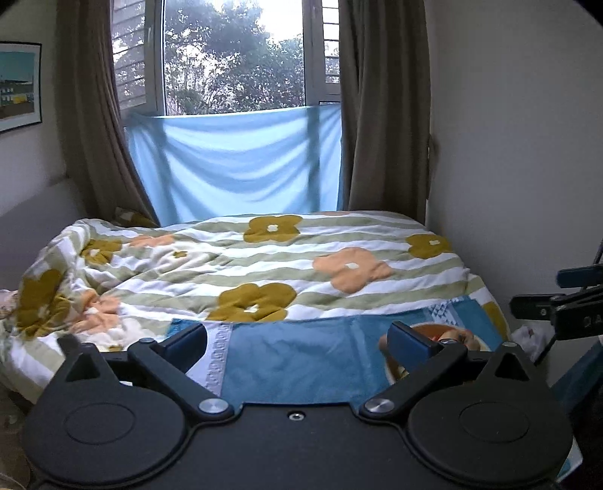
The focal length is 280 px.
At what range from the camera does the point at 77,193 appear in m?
1.31

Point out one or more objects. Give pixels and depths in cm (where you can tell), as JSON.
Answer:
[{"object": "blue cloth", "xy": [302, 362], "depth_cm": 44.5}, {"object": "bowl", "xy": [449, 334]}]

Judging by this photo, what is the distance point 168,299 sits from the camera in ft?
3.01

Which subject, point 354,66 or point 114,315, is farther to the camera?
point 354,66

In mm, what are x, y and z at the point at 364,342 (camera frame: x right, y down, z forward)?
(120, 144, 478)

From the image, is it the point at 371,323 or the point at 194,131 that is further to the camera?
the point at 194,131

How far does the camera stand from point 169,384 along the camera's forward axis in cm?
6.9

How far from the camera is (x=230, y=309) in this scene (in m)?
0.87

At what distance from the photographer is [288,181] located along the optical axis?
1668 mm

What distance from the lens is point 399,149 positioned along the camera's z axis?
1.44m

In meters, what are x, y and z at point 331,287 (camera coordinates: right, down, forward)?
(0.117, 0.087, 0.940)

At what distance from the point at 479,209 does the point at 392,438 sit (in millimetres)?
1315

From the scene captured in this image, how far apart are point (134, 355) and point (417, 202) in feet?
5.60

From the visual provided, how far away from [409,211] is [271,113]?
3.302 feet

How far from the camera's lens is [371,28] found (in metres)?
1.05

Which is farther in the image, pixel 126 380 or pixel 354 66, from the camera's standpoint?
pixel 354 66

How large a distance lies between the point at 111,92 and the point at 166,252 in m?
1.06

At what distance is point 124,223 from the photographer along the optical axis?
1.51 meters
